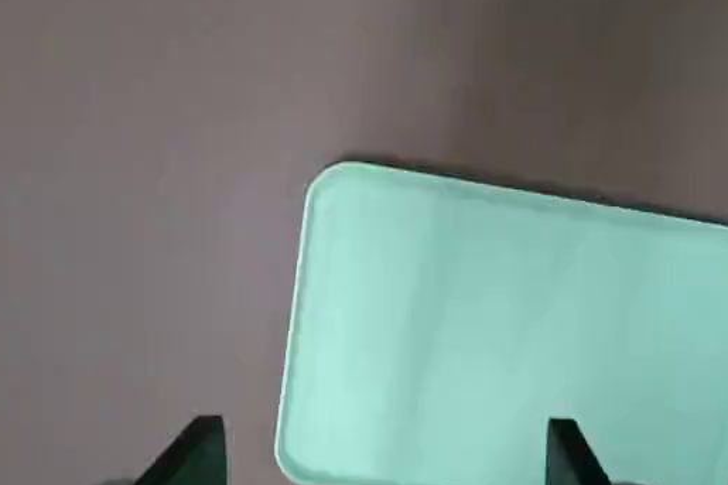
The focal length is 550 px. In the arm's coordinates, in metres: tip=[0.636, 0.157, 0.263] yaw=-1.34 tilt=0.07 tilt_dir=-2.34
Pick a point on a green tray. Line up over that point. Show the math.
Green tray: at (467, 311)
Going straight down, the gripper lands at: (398, 250)
Error right in the picture ~ 0.053 m
Error up in the picture ~ -0.049 m
Picture right, in the arm's axes = (cos(yaw), sin(yaw)) = (cos(-1.34), sin(-1.34)) = (0.229, -0.973)
Picture up, in the arm's axes = (-sin(yaw), cos(yaw)) = (0.973, 0.229)
Move = error right * picture right + error up * picture up = 0.053 * (0.229, -0.973) + (-0.049) * (0.973, 0.229) = (-0.036, -0.063) m
New position = tip + move = (0.636, 0.157) + (-0.036, -0.063) = (0.600, 0.094) m
Length of the move = sqrt((-0.036)**2 + (-0.063)**2) = 0.073 m
Already lined up (within 0.02 m)? 0.073 >= 0.02, so no
